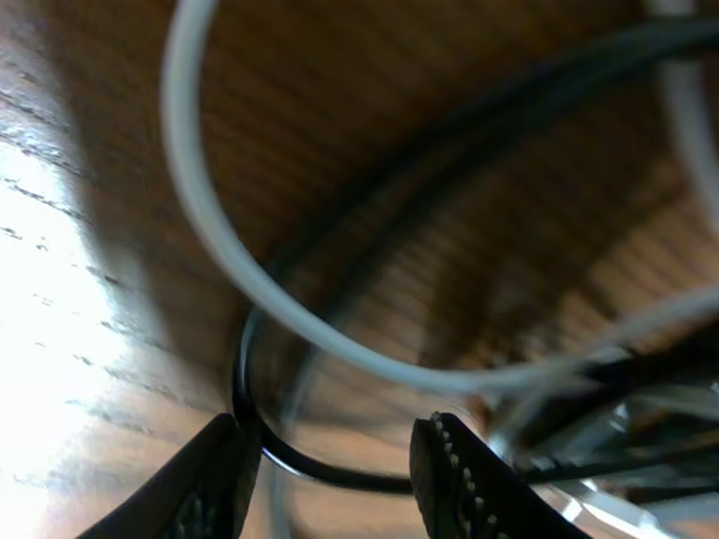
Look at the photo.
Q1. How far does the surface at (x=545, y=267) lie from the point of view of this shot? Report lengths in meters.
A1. Close to 0.099 meters.

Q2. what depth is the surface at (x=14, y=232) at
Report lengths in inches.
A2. It's about 2.7 inches away.

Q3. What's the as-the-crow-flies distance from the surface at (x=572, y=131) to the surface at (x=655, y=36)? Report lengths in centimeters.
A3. Roughly 1.8 centimeters.

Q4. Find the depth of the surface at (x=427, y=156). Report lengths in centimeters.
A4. I'd estimate 7.9 centimeters.

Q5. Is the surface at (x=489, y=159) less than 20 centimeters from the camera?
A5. yes

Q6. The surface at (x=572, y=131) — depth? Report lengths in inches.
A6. The camera is 3.3 inches from the surface at (x=572, y=131).

